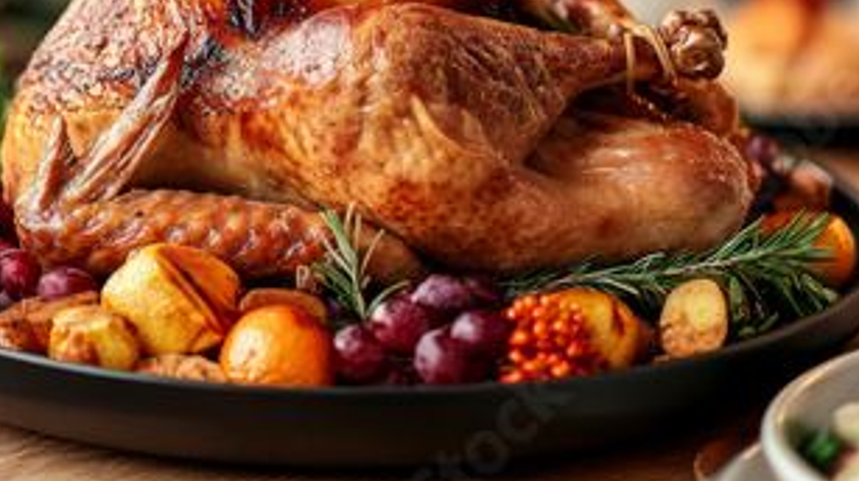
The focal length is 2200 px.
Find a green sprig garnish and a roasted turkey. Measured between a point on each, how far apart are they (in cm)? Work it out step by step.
Green sprig garnish: pixel (728, 264), depth ≈ 91.5 cm
Roasted turkey: pixel (367, 99), depth ≈ 91.7 cm
Difference in the image plane ≈ 16.5 cm
Depth difference = 91.7 - 91.5 = 0.2 cm
Total distance = sqrt(difference in the image plane^2 + depth difference^2) = sqrt(16.5^2 + 0.2^2) = 16.5 cm
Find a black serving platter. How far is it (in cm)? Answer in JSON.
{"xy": [359, 409], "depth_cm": 81.8}
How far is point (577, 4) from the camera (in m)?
1.034
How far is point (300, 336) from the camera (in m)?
0.848
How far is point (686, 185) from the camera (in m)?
0.928
